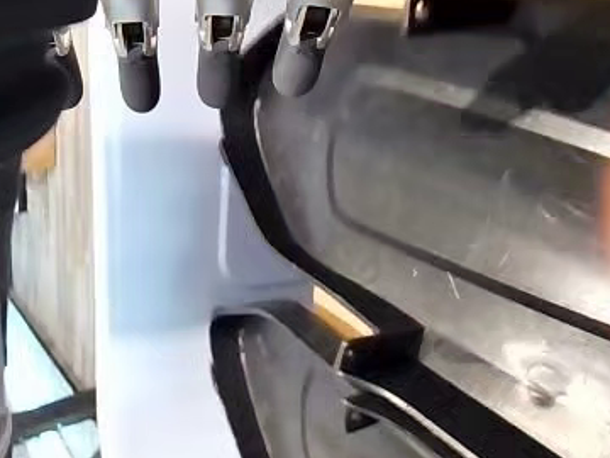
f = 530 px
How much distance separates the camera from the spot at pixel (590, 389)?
roughly 186 millimeters
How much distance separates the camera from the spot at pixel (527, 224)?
roughly 194 millimeters
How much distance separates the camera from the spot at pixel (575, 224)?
roughly 185 millimeters
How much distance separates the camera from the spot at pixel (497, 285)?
roughly 203 millimeters
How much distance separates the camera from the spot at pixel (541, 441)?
roughly 194 millimeters
